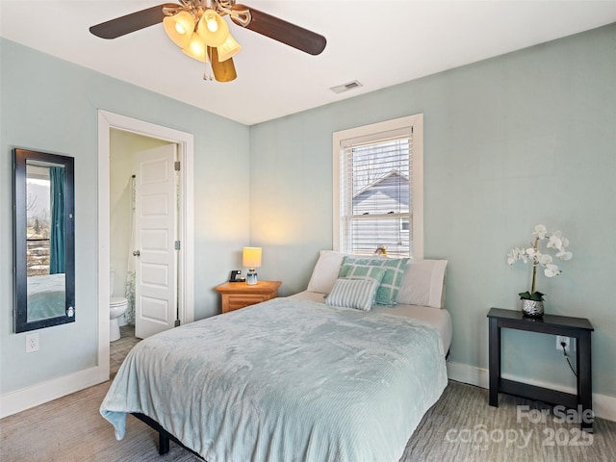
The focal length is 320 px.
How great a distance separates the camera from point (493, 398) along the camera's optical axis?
2.29 metres

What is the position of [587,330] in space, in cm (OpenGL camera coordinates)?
(172, -61, -198)

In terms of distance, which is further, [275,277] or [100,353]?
[275,277]

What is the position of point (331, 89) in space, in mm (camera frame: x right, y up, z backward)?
(229, 1380, -3125)

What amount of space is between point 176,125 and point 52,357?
2343mm

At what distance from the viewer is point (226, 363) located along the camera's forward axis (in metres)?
1.49

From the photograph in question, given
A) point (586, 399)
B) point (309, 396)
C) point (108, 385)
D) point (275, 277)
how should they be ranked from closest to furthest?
1. point (309, 396)
2. point (586, 399)
3. point (108, 385)
4. point (275, 277)

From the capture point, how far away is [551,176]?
7.72ft

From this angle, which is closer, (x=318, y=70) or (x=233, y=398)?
(x=233, y=398)

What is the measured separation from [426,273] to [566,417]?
4.16 ft

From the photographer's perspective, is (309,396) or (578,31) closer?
(309,396)

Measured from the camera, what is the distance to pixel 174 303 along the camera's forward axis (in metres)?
3.46

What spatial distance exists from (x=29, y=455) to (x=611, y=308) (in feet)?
12.3

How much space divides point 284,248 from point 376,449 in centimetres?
286

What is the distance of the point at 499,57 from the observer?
254 cm

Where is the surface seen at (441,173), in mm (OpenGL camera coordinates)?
(1167, 501, -2814)

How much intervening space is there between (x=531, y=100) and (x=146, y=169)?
384cm

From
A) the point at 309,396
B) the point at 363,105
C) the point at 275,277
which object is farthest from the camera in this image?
the point at 275,277

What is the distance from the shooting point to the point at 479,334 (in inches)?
104

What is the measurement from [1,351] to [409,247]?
10.8ft

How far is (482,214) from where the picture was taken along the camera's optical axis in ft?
8.59

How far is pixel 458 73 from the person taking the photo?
8.94 feet

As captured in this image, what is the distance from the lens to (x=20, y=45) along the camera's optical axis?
2.35 meters
